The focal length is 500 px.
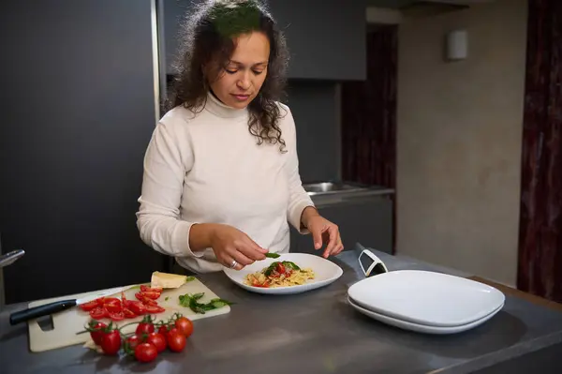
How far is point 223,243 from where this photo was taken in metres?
1.02

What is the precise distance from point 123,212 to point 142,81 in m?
0.54

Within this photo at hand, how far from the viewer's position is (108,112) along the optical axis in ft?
6.62

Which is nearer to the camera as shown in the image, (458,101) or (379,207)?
(379,207)

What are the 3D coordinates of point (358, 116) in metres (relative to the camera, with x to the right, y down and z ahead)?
(0.68, -0.62, 4.45)

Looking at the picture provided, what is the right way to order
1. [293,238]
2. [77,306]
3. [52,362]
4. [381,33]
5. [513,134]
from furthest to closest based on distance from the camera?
[381,33]
[513,134]
[293,238]
[77,306]
[52,362]

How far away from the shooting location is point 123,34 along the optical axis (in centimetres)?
202

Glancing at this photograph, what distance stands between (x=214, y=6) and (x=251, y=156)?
38 centimetres

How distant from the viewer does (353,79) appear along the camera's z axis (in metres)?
2.87

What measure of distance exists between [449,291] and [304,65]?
195 centimetres

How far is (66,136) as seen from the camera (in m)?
1.96

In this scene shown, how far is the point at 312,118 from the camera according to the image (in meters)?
3.14

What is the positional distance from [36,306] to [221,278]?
0.38 m

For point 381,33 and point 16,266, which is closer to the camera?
point 16,266

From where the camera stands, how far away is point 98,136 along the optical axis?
201 cm

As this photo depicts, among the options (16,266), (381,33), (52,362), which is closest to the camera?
(52,362)

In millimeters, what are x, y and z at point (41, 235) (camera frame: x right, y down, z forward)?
(-923, 188, 1945)

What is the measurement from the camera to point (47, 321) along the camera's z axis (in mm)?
898

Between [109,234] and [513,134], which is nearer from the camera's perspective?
[109,234]

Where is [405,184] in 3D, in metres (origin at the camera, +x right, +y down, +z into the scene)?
(1.00, -0.02, 4.08)

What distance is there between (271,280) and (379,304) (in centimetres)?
25

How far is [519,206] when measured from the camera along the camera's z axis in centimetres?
309

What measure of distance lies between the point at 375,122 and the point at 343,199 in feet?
5.68
